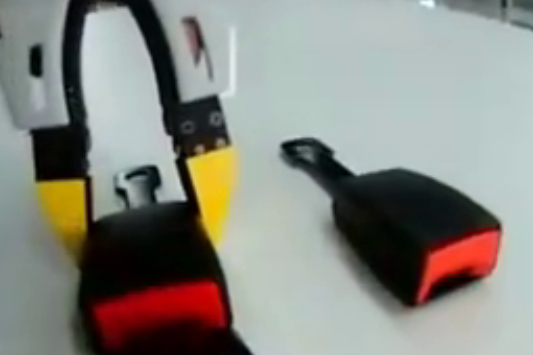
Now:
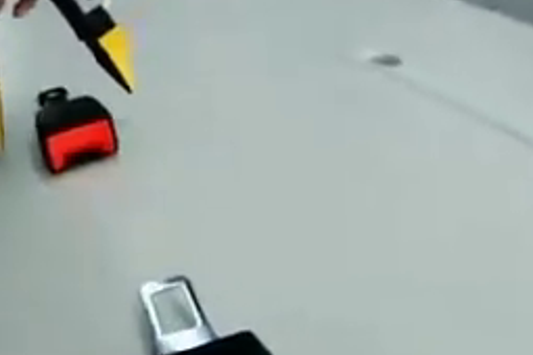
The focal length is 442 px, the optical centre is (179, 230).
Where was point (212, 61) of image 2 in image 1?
[475, 126]
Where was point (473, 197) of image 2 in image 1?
out of view
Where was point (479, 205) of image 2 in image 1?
out of view
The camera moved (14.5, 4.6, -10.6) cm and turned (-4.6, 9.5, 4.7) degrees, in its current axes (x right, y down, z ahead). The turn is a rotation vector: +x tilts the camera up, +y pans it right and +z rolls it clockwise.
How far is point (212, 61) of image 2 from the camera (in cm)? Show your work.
In image 1: (475, 126)
Lens distortion: too large to triangulate
Depth ~ 42.1 cm
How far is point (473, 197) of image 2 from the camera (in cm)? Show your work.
In image 1: out of view, so can't triangulate
Depth ~ 22.4 cm
